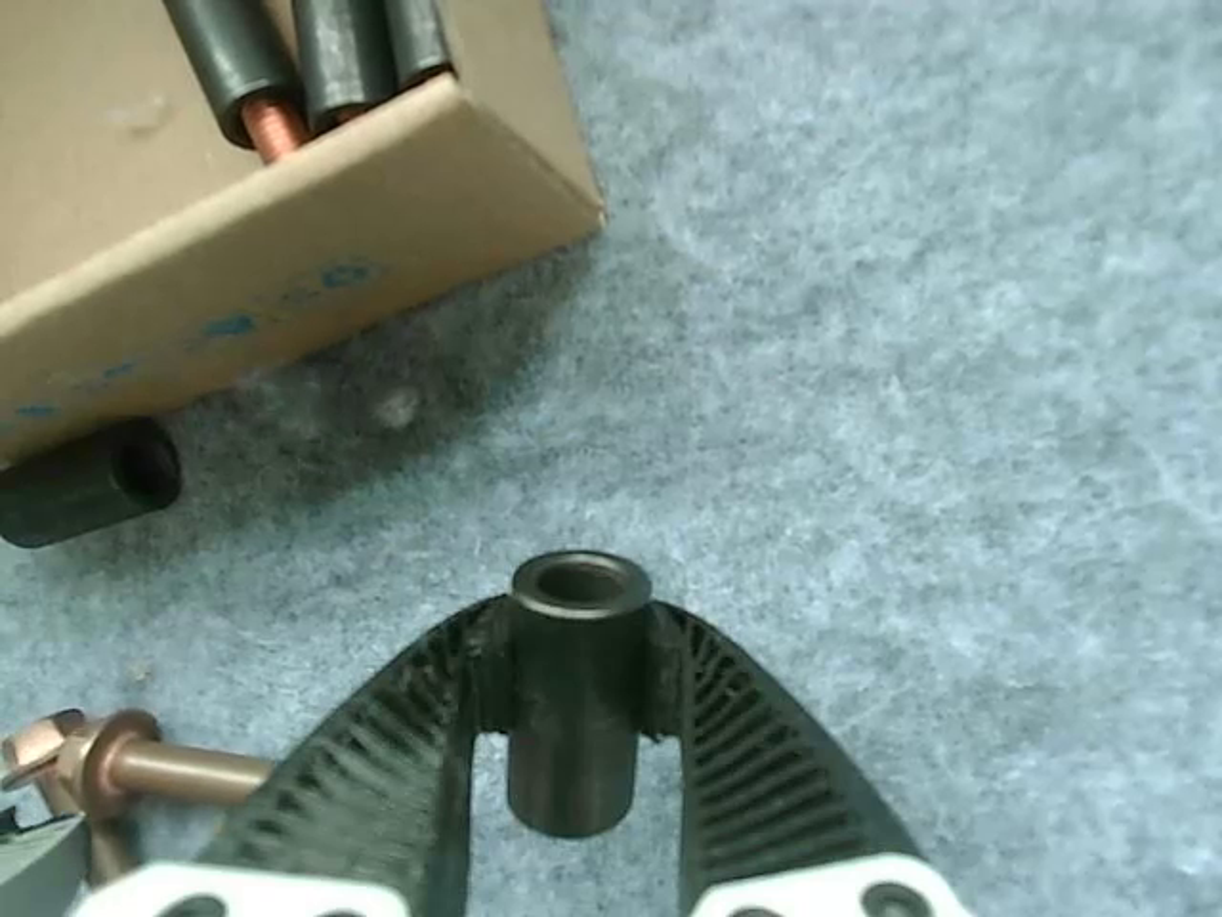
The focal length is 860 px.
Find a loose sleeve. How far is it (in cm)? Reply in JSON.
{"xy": [86, 484], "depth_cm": 16.8}
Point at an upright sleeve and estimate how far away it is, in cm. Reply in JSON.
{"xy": [575, 734], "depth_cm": 11.1}
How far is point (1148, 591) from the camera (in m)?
0.124
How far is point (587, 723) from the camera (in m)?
0.110
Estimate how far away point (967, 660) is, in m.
0.131
